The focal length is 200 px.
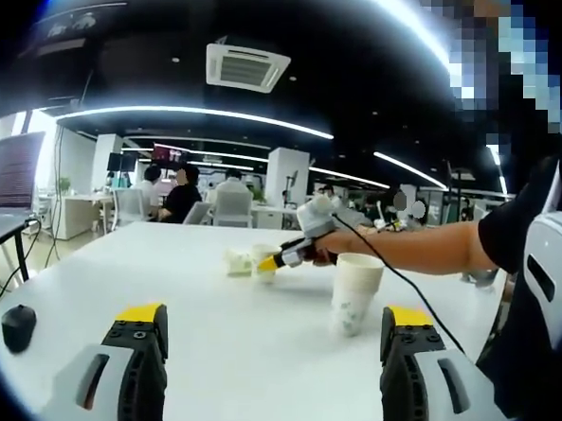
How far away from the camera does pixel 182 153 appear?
2.90 meters

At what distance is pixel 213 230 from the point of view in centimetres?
101.1

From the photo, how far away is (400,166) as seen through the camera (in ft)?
16.45

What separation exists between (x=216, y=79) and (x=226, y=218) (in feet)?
6.52

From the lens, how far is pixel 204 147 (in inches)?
224.03

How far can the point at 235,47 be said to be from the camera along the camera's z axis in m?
1.61

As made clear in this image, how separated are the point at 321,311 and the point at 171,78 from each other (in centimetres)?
352.7

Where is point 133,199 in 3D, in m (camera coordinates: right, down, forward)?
(-1.696, -0.148, 1.851)

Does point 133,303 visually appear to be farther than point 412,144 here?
No

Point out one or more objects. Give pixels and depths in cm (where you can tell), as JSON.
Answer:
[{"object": "black mouse", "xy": [18, 325]}, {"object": "taller paper cup", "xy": [353, 294], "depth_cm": 24.3}, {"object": "small cup", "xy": [261, 254], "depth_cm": 42.5}, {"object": "white table", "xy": [215, 349], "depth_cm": 20.1}]

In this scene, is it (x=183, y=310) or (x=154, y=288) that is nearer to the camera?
(x=183, y=310)

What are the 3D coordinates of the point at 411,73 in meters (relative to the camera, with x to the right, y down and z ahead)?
(1.603, -1.705, 1.627)

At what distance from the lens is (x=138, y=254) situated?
475 mm

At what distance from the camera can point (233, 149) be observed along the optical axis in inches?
234.65

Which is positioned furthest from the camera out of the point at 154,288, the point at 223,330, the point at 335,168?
the point at 335,168

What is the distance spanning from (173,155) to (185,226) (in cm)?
234.1

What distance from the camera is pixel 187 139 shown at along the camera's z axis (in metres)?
5.51

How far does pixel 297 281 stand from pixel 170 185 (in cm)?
287.8
